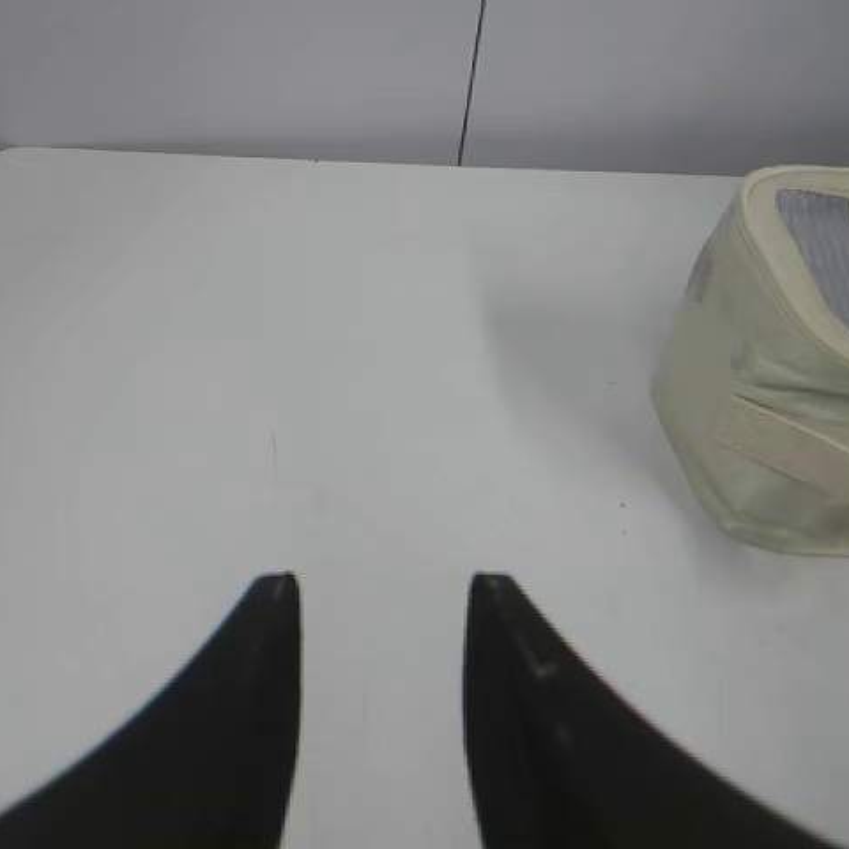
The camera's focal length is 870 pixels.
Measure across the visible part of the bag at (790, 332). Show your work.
Actual size: about 19.4 cm
Edge pixels: (790, 167), (790, 554)
Apparent size = 554 - 167 = 387 px
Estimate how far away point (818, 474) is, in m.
0.398
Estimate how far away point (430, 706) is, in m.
0.380
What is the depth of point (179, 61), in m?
0.683
